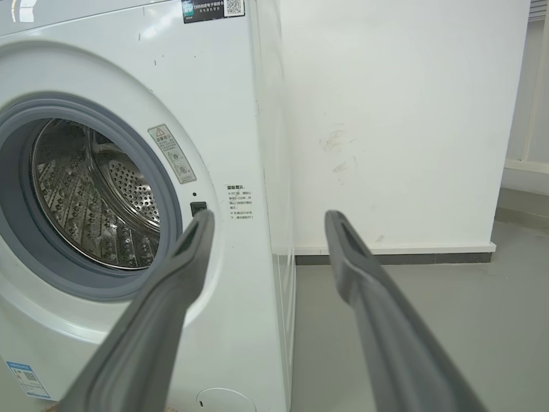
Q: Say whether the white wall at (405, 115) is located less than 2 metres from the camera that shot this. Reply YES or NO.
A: YES
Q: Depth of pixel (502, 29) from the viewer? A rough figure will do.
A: Maybe 0.77 metres.
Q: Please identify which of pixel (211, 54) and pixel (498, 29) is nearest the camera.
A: Pretty sure it's pixel (211, 54).
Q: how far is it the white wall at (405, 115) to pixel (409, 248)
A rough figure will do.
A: Best guess: 0.46 metres.
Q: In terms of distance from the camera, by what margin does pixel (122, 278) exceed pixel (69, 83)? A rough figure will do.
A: Around 0.17 metres, I think.
